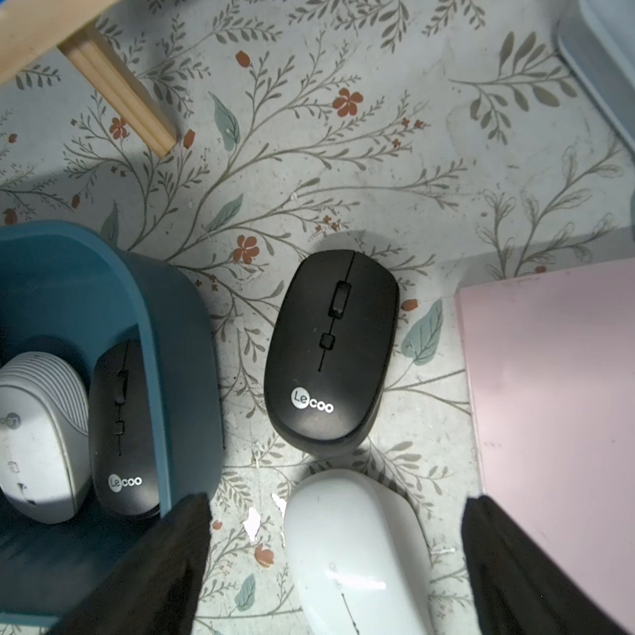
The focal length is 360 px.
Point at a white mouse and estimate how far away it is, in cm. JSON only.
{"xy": [358, 554], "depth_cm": 16.5}
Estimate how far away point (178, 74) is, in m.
0.205
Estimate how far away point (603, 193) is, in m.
0.163
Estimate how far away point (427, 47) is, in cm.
17.6
